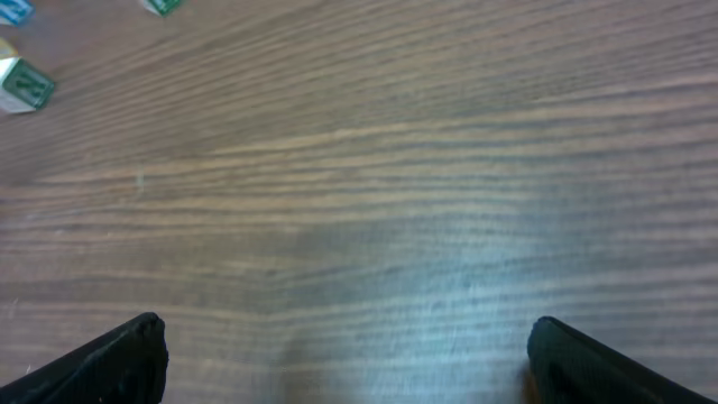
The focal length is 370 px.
- State the up/down offset of the green-faced cube at (26, 84) from the gripper's pointing line in the tool frame. (Unit: m)
- Up 0.037 meters.
- If the gripper were to line up with the green-faced cube at (26, 84), would it shift left or right?
- Left.
- How far in the gripper's pointing direction does the green-faced cube at (26, 84) lie beyond the fingertips? (Unit: m)
- 0.214 meters.
